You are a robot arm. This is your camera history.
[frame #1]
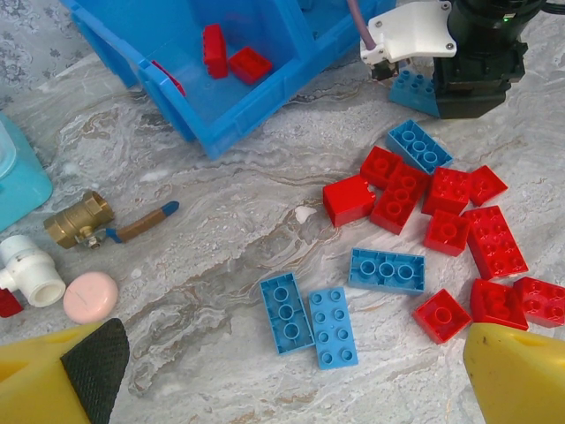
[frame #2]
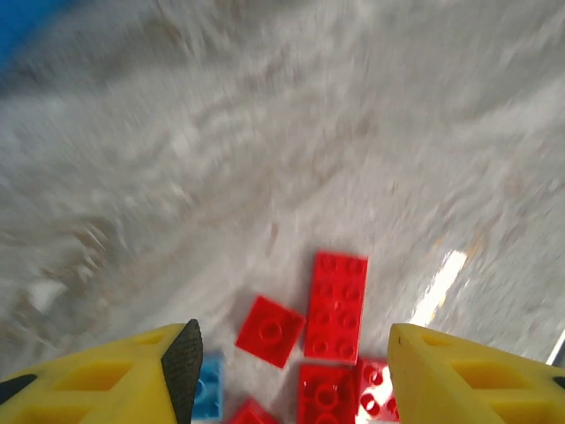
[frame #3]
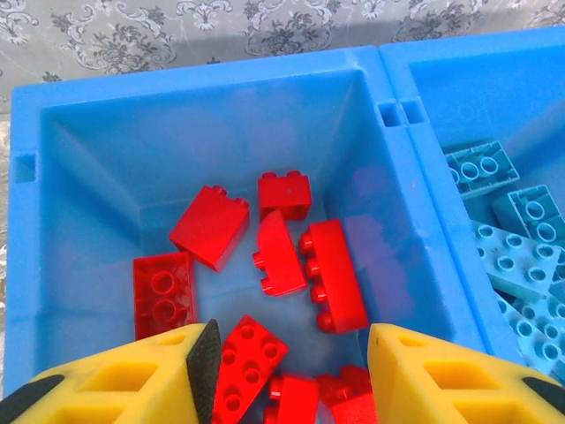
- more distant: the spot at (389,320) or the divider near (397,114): The spot at (389,320)
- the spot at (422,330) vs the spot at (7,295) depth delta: 0.03 m
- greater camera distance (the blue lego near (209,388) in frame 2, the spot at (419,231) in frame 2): The spot at (419,231) in frame 2
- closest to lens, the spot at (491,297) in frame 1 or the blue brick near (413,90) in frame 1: The spot at (491,297) in frame 1
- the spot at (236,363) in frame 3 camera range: 0.19 m
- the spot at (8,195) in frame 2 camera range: 0.23 m
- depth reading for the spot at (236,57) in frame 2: 0.25 m
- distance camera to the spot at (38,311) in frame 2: 0.22 m
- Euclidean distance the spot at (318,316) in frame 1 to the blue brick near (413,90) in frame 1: 0.26 m
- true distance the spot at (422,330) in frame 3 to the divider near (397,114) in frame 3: 0.09 m
